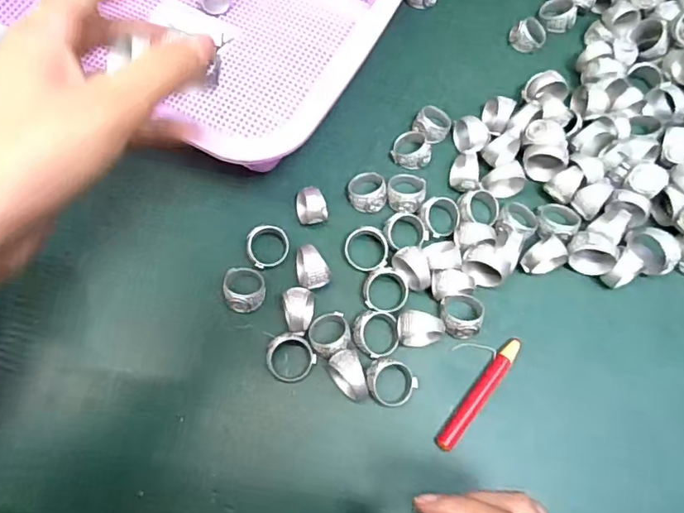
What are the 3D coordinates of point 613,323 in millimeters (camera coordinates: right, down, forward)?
(161, 38, 335)

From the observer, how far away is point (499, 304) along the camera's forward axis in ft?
1.091

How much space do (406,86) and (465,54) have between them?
5.6cm

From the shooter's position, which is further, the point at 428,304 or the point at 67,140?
the point at 428,304

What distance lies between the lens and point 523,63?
393mm

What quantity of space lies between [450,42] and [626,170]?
15.7 centimetres

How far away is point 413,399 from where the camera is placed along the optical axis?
0.313 m

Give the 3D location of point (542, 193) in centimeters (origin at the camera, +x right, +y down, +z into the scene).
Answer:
(13.0, -4.3, 35.5)

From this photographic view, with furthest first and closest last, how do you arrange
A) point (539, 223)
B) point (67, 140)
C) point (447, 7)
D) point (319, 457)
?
1. point (447, 7)
2. point (539, 223)
3. point (319, 457)
4. point (67, 140)

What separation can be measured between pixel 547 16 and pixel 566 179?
0.147m

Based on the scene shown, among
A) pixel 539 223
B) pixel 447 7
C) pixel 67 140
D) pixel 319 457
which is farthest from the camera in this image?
pixel 447 7

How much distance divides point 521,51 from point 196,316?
29.8 cm

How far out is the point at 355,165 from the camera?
36.2 cm

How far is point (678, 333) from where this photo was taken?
33.3 centimetres

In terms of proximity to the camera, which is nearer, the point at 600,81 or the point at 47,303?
the point at 47,303

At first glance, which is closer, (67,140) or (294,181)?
(67,140)

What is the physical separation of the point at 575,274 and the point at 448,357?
93 millimetres

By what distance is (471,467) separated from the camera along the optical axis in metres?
0.307

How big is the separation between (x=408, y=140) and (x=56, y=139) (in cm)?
25.5

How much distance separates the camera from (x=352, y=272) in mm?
336

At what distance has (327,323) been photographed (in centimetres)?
32.7

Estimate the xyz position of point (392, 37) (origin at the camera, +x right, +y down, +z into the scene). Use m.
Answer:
(0.038, -0.169, 0.400)

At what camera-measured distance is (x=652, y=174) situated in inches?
13.32
